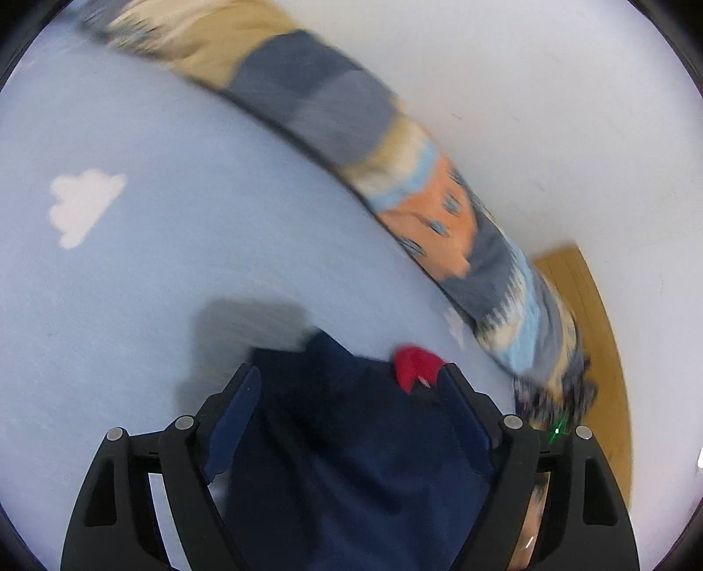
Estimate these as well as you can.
Which is further off, point column 135, row 211 or point column 415, row 129?

Point column 415, row 129.

Which is further off, point column 226, row 106 or point column 168, row 178?

Point column 226, row 106.

Which is further off, point column 139, row 432 or point column 489, row 317?

Point column 489, row 317.

